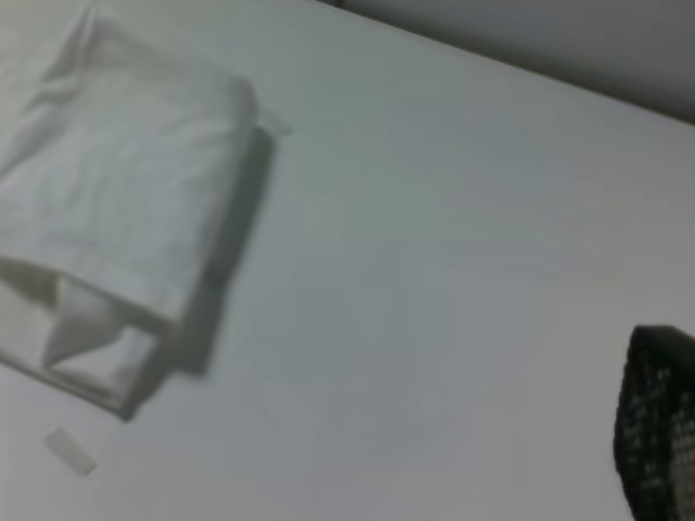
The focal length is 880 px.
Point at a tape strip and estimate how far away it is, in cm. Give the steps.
Location: (70, 451)
Opposite edges: (50, 433), (89, 472)
Apparent size = √((89 - 50)² + (472 - 433)²) = 55 px
Physical size ≈ 2.8 cm
Distance = focal length · physical size / apparent size = 880 · 2.8 / 55 = 44.8 cm
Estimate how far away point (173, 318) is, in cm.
46.9
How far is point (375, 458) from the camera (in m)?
0.441
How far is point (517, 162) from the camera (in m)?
0.625
